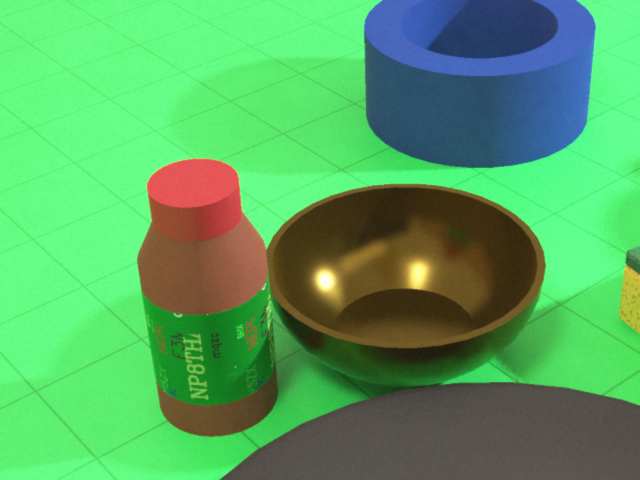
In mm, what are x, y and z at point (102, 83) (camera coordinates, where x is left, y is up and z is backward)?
(118, 85, -656)

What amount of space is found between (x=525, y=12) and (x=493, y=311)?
208 mm

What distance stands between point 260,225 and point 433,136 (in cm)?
9.4

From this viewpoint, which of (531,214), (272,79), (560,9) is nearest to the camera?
(531,214)

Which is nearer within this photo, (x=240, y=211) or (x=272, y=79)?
(x=240, y=211)

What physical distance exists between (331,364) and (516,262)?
87mm

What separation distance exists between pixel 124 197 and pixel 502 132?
0.18 metres

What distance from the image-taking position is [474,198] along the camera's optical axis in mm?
475

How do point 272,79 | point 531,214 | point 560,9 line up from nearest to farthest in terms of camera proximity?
point 531,214 → point 560,9 → point 272,79

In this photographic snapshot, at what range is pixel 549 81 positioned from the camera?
21.64 inches

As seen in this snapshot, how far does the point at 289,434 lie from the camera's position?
393 millimetres

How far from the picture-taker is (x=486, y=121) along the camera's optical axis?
0.55 meters

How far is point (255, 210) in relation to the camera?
0.55 metres

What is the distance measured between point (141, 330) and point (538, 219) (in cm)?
18.0

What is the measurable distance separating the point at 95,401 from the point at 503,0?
0.30 meters

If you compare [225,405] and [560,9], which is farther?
[560,9]

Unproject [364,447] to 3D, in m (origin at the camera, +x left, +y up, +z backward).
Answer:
(-0.014, -0.068, -0.395)

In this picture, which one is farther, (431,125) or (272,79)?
(272,79)

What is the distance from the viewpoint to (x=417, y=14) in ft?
2.00

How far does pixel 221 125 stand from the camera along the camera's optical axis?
61.2 centimetres

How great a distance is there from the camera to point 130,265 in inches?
20.30

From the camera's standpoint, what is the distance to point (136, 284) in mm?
504

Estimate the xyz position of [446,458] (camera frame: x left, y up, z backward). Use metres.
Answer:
(-0.041, -0.071, -0.396)
